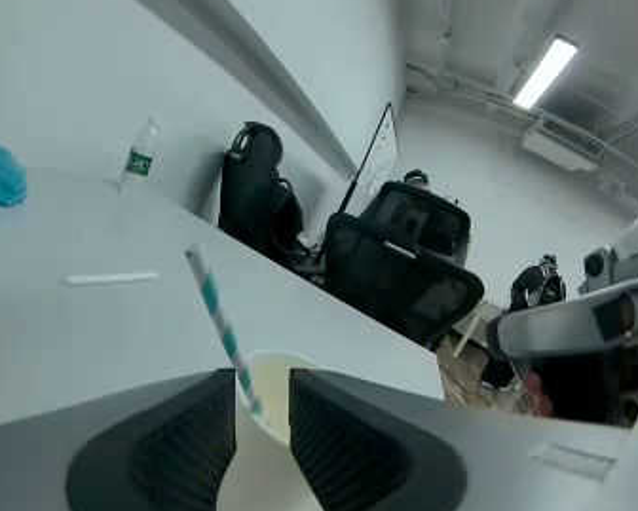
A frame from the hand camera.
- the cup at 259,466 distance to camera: 125 millimeters.
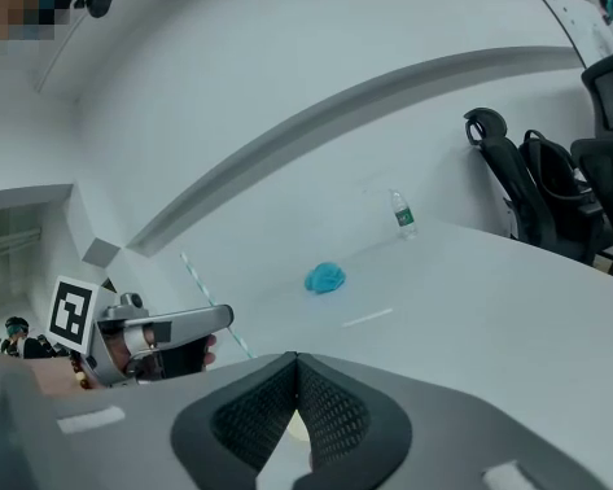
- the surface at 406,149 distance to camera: 957 millimeters.
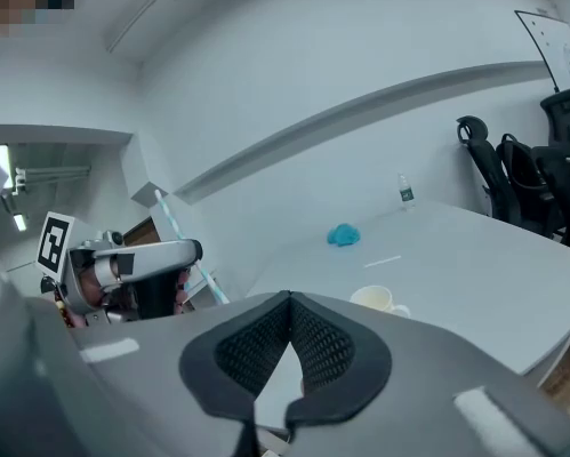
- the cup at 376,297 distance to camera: 322 millimeters.
